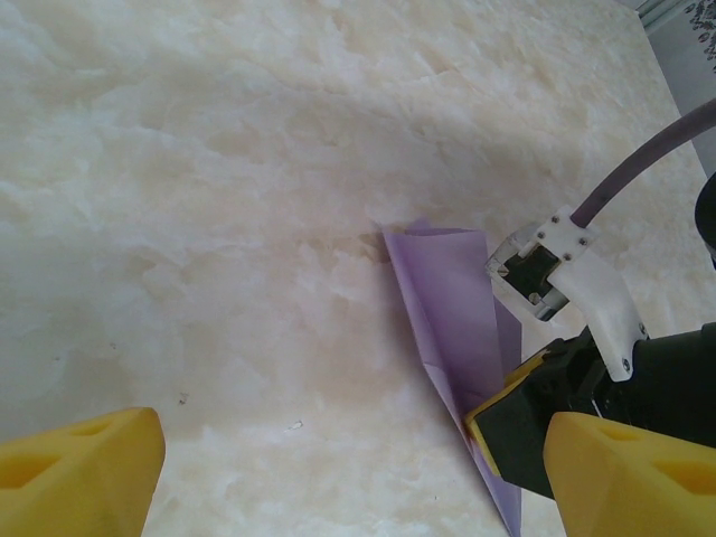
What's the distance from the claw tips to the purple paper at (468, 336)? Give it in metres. approx. 0.190 m
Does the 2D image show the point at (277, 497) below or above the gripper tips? below
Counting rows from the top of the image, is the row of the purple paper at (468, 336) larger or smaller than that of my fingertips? smaller
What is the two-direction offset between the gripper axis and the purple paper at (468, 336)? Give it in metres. right 0.070 m, then down 0.082 m
